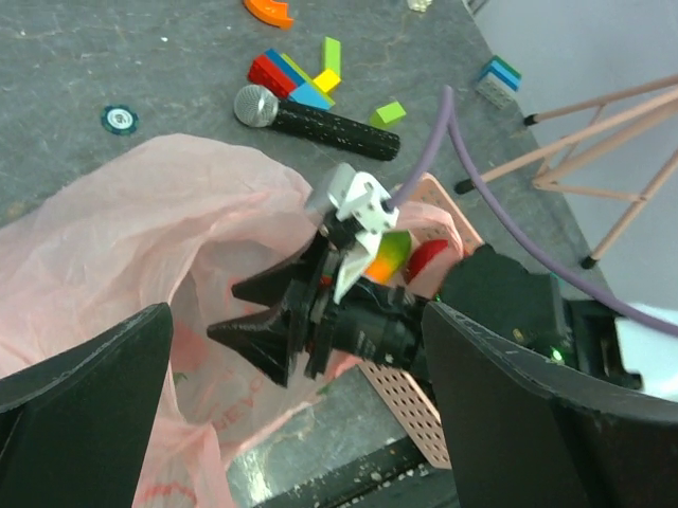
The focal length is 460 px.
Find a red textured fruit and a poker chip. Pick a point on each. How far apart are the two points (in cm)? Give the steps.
Red textured fruit: at (431, 248), depth ≈ 55.4 cm
Poker chip: at (119, 116), depth ≈ 51.5 cm
Difference across the image ≈ 39.1 cm
Depth difference = 55.4 − 51.5 = 3.9 cm
Straight-line distance = √(difference across the image² + depth difference²) = √(39.1² + 3.9²) = 39.3 cm
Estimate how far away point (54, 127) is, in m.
0.483
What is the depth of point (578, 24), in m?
0.784
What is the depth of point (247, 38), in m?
0.638
